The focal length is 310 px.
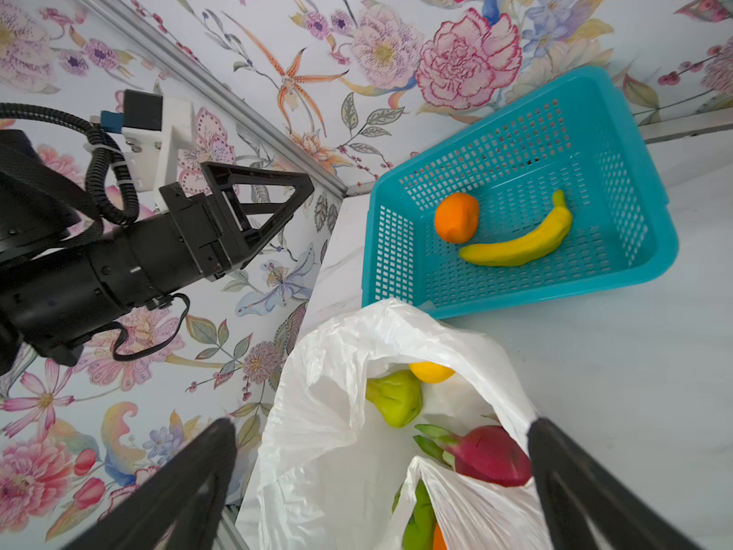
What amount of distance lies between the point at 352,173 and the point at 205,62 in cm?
35.5

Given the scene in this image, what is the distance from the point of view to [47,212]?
19.6 centimetres

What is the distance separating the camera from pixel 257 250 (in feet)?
0.723

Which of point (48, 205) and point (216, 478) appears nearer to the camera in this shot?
point (216, 478)

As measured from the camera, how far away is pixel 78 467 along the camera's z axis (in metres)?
0.534

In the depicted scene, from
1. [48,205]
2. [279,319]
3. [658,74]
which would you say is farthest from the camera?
[279,319]

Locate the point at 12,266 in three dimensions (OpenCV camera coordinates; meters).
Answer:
(-0.225, -0.006, 0.204)

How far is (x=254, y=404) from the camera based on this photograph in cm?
73.6

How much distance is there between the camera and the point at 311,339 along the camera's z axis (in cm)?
31.5

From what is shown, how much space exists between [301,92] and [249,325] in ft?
1.554

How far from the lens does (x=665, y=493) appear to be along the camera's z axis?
27.3 centimetres

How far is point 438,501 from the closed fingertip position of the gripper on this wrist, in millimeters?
259

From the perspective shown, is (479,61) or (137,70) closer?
(479,61)

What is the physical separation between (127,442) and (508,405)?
659mm

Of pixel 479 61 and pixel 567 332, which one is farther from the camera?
pixel 479 61

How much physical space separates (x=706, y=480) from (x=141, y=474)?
0.796 metres

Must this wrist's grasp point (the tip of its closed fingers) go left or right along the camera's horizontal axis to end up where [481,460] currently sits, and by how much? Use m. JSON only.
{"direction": "right", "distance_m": 0.112}

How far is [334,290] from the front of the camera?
692mm

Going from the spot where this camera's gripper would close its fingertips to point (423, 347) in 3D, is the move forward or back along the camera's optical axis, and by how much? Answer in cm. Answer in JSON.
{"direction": "forward", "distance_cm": 18.0}

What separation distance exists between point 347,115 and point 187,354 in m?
0.542

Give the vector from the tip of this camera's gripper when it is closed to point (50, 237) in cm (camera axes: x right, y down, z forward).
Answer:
(-20.2, -6.9, 10.4)

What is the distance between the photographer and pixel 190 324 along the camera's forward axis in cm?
63.2

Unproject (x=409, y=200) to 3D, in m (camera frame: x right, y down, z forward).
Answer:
(0.080, -0.129, 0.555)

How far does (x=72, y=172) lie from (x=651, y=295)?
811mm

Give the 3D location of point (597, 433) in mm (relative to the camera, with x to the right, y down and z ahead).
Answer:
(239, 153, 317)

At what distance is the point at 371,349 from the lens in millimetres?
316

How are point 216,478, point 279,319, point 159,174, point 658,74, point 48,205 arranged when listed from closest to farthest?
1. point 216,478
2. point 48,205
3. point 159,174
4. point 658,74
5. point 279,319
